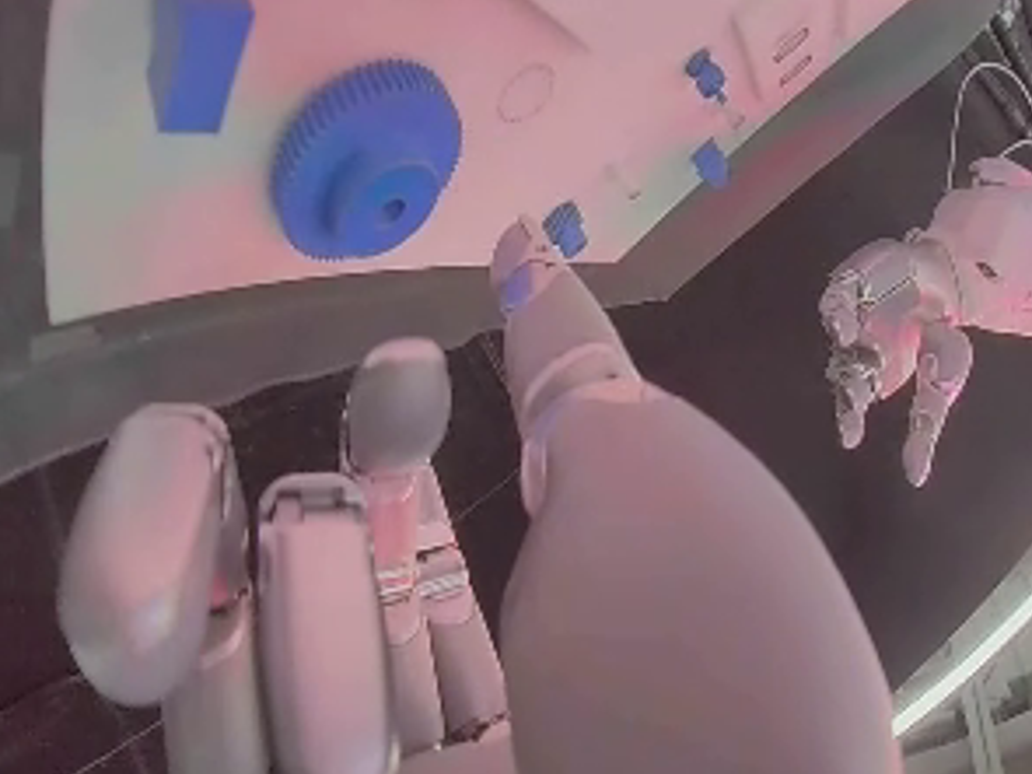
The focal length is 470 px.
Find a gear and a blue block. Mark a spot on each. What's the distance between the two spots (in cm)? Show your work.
Gear: at (372, 159), depth ≈ 11.7 cm
Blue block: at (197, 29), depth ≈ 5.1 cm
Difference across the image ≈ 1.6 cm
Depth difference = 11.7 − 5.1 = 6.6 cm
Distance = √(difference across the image² + depth difference²) = √(1.6² + 6.6²) = 6.8 cm
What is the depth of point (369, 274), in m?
0.209
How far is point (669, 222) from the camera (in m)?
0.405
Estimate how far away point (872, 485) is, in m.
0.924
